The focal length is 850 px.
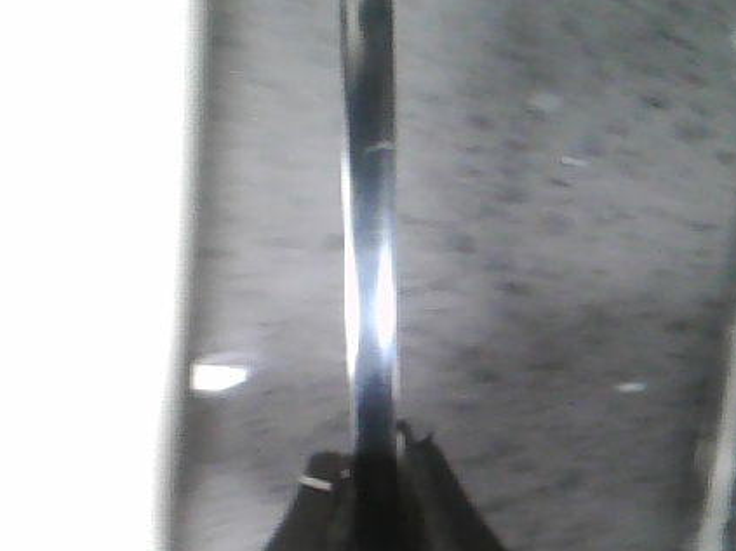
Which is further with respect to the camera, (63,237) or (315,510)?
(63,237)

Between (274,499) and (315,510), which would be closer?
(315,510)

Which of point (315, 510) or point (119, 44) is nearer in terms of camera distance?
point (315, 510)

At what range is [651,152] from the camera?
161 millimetres

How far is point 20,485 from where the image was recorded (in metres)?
0.168

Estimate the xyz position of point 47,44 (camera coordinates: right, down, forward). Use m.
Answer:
(-0.060, -0.043, 0.162)

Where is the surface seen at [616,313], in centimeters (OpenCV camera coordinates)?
(4.7, 0.7, 16.3)

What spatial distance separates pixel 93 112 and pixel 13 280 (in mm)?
36

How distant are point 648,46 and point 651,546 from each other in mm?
95

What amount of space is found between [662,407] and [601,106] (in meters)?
0.058

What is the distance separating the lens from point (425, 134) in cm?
16.2

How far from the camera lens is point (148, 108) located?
0.162m

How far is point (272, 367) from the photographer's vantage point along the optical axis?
0.166 meters

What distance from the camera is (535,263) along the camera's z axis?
0.536 feet

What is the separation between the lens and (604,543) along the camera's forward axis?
0.166 metres

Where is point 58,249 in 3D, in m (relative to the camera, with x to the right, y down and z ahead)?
(-0.059, -0.005, 0.165)

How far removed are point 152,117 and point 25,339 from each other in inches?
1.95

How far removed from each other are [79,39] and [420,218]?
0.237 feet

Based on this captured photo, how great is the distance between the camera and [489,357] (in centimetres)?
16.5

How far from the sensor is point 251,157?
0.537 feet
